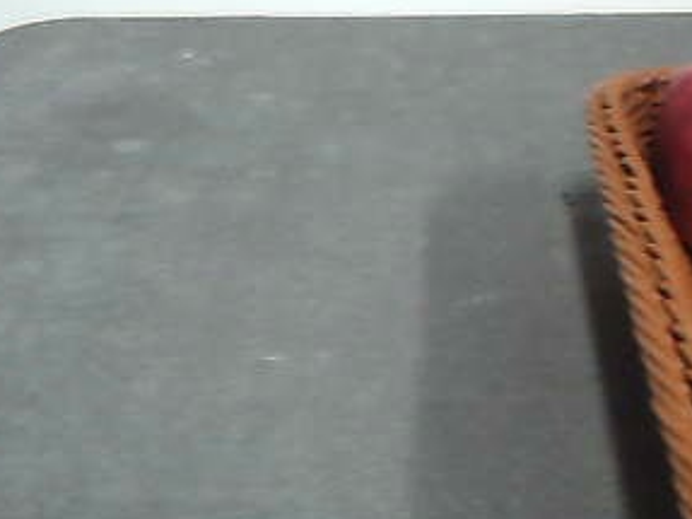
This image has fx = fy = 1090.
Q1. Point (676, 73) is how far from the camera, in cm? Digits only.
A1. 42.7

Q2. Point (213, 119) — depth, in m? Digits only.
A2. 0.580

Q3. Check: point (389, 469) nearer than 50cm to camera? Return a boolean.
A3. True

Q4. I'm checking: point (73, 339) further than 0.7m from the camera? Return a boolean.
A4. False

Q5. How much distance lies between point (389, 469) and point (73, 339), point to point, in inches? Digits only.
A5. 5.4

